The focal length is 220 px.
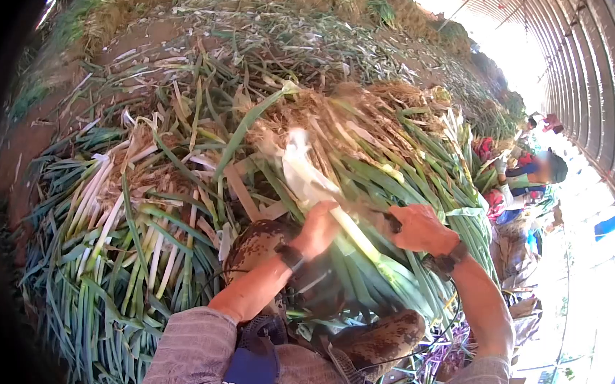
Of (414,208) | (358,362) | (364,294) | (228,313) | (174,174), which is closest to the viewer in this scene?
(228,313)

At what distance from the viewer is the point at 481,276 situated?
255 mm

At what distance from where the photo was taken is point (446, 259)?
30.3 centimetres

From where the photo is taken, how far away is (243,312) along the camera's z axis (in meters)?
0.349

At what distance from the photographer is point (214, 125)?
98.7cm

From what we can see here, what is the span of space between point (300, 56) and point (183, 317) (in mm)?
1691

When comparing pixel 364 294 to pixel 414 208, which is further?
pixel 364 294

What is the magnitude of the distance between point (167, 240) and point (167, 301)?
21.5 centimetres

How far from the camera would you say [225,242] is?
74.9 centimetres

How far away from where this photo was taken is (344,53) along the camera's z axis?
170.8cm

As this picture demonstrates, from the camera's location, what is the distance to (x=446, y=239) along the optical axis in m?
0.319

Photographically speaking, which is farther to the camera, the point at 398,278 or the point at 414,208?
the point at 398,278

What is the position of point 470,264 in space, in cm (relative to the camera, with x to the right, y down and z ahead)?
(26.0, 12.2, 27.6)

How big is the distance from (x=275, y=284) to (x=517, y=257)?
97.20 inches

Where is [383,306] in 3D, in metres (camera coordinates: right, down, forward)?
(0.211, 0.333, 0.556)

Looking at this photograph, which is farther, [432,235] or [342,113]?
[342,113]

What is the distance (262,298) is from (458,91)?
4.467m

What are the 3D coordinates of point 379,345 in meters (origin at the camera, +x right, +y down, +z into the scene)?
(0.168, 0.389, 0.440)

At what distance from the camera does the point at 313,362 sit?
32.3 cm

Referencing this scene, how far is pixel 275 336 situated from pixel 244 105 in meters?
0.686

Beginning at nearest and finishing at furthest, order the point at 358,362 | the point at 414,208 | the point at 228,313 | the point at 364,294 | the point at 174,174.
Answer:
the point at 228,313, the point at 414,208, the point at 358,362, the point at 364,294, the point at 174,174

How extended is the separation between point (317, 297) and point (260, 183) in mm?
557

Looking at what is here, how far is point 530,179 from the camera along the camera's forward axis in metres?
0.956
